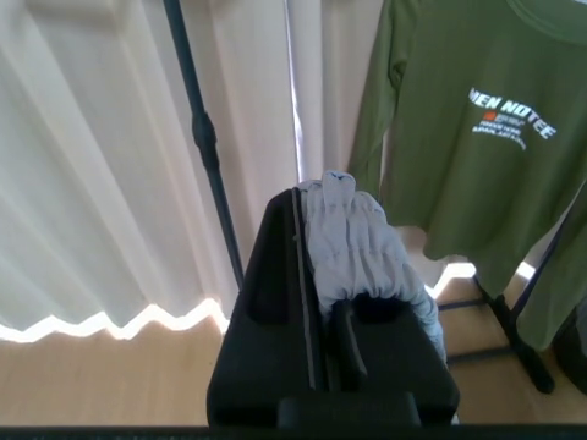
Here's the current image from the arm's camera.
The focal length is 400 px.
(1) How far is the point at <531, 39> from where the picture was taken? Tell me briefly.
Solution: Looks like 56.0cm.
(2) depth of the point at <191, 407> relative to the point at <448, 88>, how much more
Tell me briefly.
Solution: Roughly 48.4cm farther from the camera.
(3) Guess how far the point at <208, 39> is from the lens. Answer in a sentence.
Solution: That's 71.7cm.
(4) For this image, determine the depth of the point at <272, 88>. Answer in a sentence.
Solution: The camera is 75.8cm from the point at <272, 88>.
